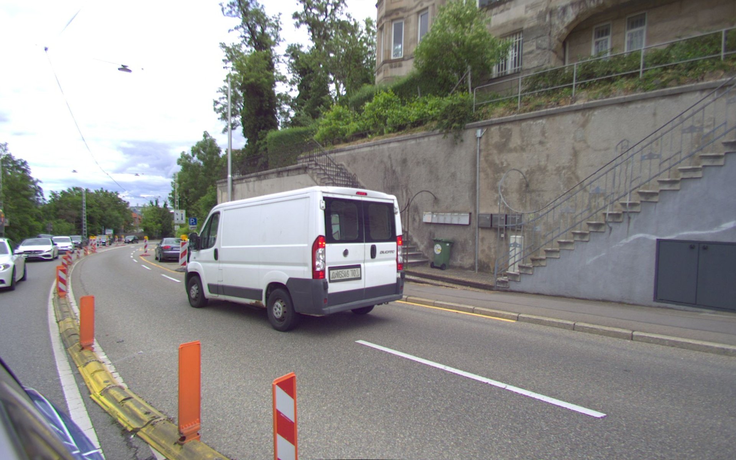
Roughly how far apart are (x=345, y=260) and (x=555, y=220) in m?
6.81

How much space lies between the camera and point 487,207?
1079 centimetres

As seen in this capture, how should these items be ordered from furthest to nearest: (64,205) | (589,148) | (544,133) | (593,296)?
(64,205) > (544,133) > (589,148) > (593,296)

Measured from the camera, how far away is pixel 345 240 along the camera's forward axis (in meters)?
4.91

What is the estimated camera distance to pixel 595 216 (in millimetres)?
8734

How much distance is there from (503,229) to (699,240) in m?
3.70

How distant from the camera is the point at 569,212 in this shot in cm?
924

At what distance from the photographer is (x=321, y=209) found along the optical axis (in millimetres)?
5277

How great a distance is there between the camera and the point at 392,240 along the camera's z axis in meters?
5.36

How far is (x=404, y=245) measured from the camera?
553 cm

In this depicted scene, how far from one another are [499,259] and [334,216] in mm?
6982

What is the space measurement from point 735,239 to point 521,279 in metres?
3.60

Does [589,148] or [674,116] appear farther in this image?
[589,148]

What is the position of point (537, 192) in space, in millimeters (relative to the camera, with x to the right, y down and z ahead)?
(4472, -895, 9751)

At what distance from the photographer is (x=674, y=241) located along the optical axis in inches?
262

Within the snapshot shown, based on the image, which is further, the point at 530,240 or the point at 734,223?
the point at 530,240

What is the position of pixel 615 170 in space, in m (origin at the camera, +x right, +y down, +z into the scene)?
(5.62, -1.26, 8.48)

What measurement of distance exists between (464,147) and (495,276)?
12.6 feet

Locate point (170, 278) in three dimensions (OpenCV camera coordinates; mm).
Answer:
(-6428, 1631, 12792)

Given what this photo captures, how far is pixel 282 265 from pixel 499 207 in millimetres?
6955

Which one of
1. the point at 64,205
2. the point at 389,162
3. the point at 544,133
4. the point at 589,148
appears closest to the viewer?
the point at 589,148

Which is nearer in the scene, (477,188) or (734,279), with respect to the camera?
(734,279)

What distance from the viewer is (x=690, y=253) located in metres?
6.46
